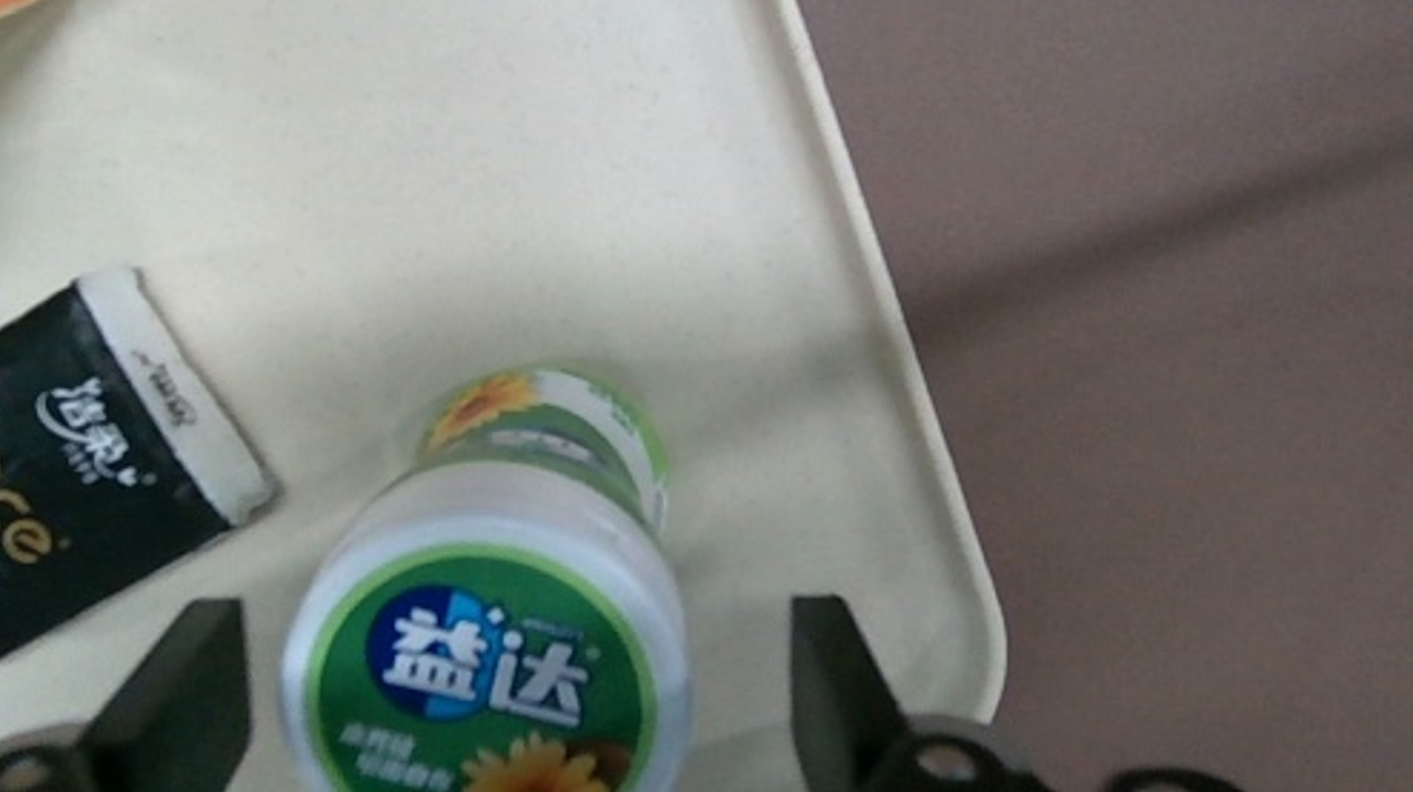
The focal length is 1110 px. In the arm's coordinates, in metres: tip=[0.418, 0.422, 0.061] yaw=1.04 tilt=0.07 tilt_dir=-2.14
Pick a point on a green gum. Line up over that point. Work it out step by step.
Green gum: at (493, 687)
Spot straight below the gripper: (526, 623)
Gap right in the picture ≈ -0.001 m
Gap up in the picture ≈ 0.000 m
Picture right, in the arm's axes = (cos(yaw), sin(yaw)) = (cos(1.04), sin(1.04)) = (0.506, 0.862)
Picture up, in the arm's axes = (-sin(yaw), cos(yaw)) = (-0.862, 0.506)
Move = gap right × picture right + gap up × picture up = -0.001 × (0.506, 0.862) + 0.000 × (-0.862, 0.506) = (-0.001, -0.001) m
New position = tip + move = (0.418, 0.422) + (-0.001, -0.001) = (0.417, 0.421) m
Distance to move = √((-0.001)² + (-0.001)²) = 0.001 m
Already lined up (within 0.02 m)? 0.001 < 0.02, so yes
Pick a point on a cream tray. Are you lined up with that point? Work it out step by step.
Cream tray: at (473, 72)
Spot straight below the gripper: (526, 623)
Gap right in the picture ≈ -0.017 m
Gap up in the picture ≈ 0.079 m
Picture right, in the arm's axes = (cos(yaw), sin(yaw)) = (cos(1.04), sin(1.04)) = (0.506, 0.862)
Picture up, in the arm's axes = (-sin(yaw), cos(yaw)) = (-0.862, 0.506)
Move = gap right × picture right + gap up × picture up = -0.017 × (0.506, 0.862) + 0.079 × (-0.862, 0.506) = (-0.077, 0.025) m
New position = tip + move = (0.418, 0.422) + (-0.077, 0.025) = (0.341, 0.447) m
Distance to move = √((-0.077)² + 0.025²) = 0.081 m
Lined up (within 0.02 m)? 0.081 ≥ 0.02, so no
